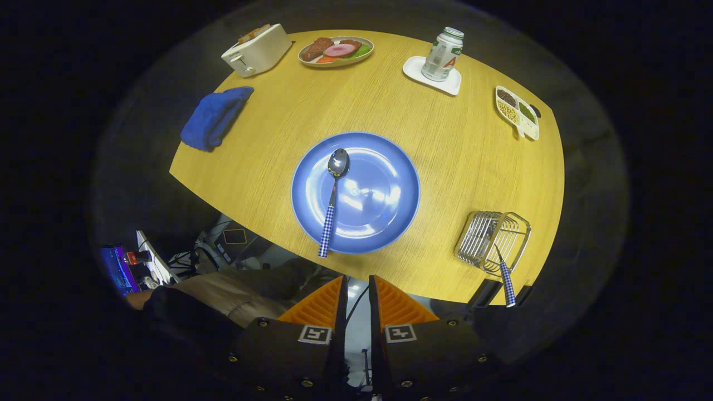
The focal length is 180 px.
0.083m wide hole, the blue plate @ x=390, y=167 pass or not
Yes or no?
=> No
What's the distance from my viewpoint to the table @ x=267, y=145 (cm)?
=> 31.3cm
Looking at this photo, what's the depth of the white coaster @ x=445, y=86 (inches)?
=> 11.4in
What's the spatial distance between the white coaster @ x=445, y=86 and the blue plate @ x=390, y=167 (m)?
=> 0.283m
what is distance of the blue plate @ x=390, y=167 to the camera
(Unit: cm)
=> 29.3cm
